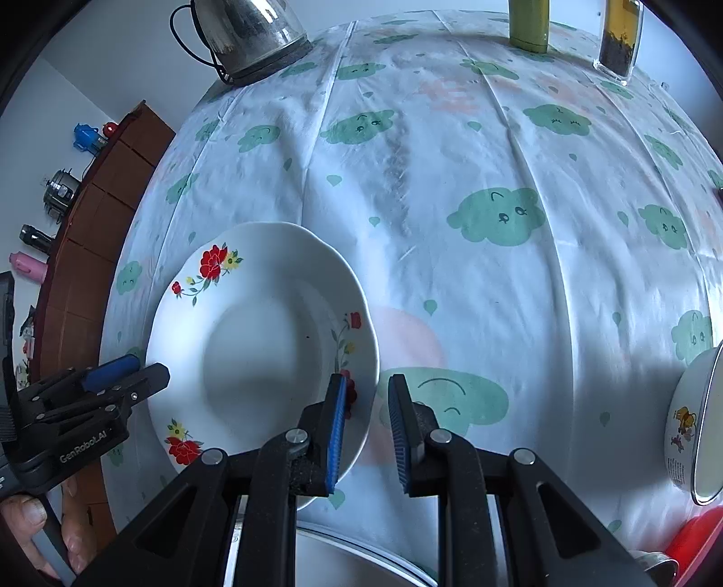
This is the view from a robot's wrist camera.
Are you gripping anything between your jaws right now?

My jaws are open near the rim of a plate, and they don't appear to be clamped on anything.

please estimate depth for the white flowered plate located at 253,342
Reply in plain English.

Around 17.4cm.

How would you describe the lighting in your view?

Dim, with a cool bluish tint

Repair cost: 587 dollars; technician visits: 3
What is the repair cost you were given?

The repair cost is 587 dollars.

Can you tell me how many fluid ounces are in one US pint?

There are 16 US fluid ounces in one US pint.

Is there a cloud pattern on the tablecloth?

Yes, the tablecloth has green clouds printed on it.

